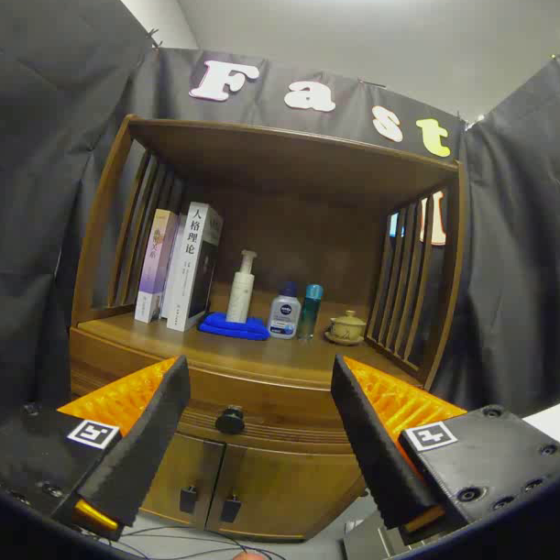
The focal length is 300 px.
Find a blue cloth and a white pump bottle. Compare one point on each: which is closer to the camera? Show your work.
Blue cloth: at (214, 324), depth ≈ 54.5 cm
White pump bottle: at (244, 279), depth ≈ 62.2 cm
Depths: 54.5 < 62.2
Closer to the camera: blue cloth
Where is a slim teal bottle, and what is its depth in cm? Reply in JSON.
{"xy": [312, 297], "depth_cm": 62.0}
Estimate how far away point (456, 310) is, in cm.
99.8
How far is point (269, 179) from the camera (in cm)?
64.0
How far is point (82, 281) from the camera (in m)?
0.38
